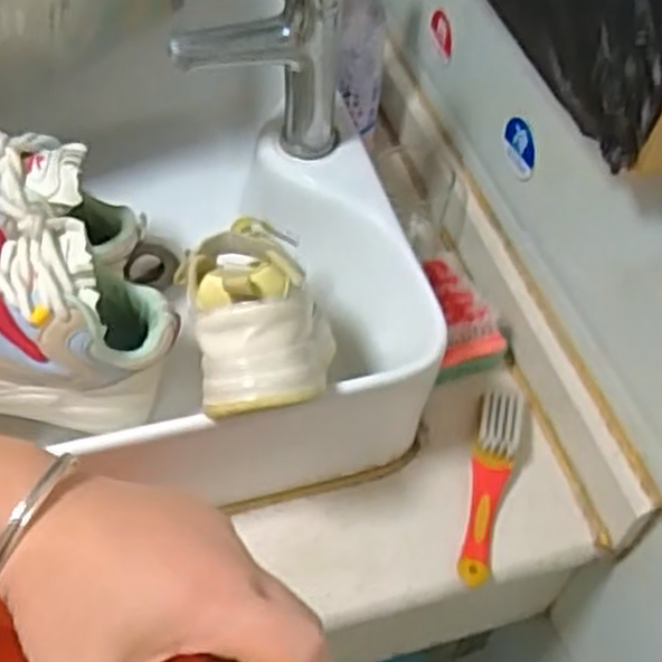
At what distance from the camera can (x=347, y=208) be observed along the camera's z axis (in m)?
0.70

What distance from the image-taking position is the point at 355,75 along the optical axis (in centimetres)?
84.2

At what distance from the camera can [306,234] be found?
71.4 cm

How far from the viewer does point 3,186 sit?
595mm

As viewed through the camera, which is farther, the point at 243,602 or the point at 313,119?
the point at 313,119

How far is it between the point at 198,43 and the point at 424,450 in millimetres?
354

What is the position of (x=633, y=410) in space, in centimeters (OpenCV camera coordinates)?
(21.5, 5.7, 64.3)

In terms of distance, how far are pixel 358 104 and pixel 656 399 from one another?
404mm

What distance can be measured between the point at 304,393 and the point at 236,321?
0.190 ft

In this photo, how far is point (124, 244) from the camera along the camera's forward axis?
2.135ft

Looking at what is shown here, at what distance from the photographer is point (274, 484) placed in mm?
636

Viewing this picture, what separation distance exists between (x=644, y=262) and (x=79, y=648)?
1.451 ft

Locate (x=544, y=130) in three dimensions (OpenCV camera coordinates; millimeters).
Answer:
(166, -157, 702)

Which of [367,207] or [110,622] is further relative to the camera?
[367,207]

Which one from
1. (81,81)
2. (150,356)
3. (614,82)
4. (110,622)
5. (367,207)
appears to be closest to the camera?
(110,622)

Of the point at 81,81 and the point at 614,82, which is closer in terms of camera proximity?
the point at 614,82

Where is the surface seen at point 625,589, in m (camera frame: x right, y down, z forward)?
(0.222, 0.195, 0.683)

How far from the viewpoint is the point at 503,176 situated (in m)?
0.76

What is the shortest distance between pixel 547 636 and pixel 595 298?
408mm

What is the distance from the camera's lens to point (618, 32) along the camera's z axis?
0.51 metres

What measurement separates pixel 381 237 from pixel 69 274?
0.806 ft

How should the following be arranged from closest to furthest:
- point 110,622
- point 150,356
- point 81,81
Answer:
point 110,622
point 150,356
point 81,81

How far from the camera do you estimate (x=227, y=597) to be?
321mm
